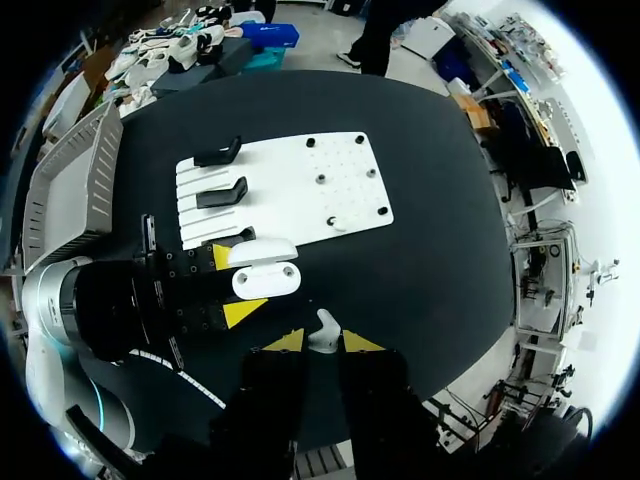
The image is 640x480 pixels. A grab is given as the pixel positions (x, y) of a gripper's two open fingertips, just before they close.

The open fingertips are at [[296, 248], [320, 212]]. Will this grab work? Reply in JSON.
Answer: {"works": false, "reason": "misses"}

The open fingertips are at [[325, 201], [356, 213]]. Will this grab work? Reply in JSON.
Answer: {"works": false, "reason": "misses"}

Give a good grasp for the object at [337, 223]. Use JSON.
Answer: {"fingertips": [[321, 229], [344, 221]]}

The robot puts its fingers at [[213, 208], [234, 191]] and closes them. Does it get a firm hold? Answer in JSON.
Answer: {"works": false, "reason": "too_narrow"}

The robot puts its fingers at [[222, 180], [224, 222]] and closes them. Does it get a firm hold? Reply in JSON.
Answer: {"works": true}

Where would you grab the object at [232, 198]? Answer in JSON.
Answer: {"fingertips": [[221, 184], [227, 215]]}

